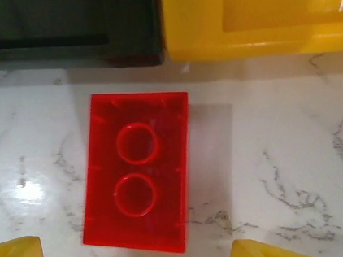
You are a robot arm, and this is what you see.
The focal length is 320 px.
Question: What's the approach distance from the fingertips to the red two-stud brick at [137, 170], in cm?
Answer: 1.8 centimetres

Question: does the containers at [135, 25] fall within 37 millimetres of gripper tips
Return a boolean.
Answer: false

